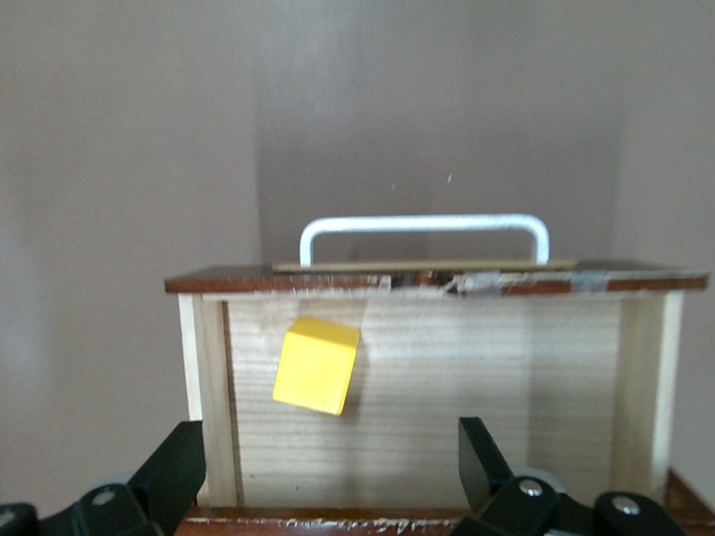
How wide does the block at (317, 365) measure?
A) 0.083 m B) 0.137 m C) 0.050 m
C) 0.050 m
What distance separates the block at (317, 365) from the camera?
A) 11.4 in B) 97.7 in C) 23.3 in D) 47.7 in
A) 11.4 in
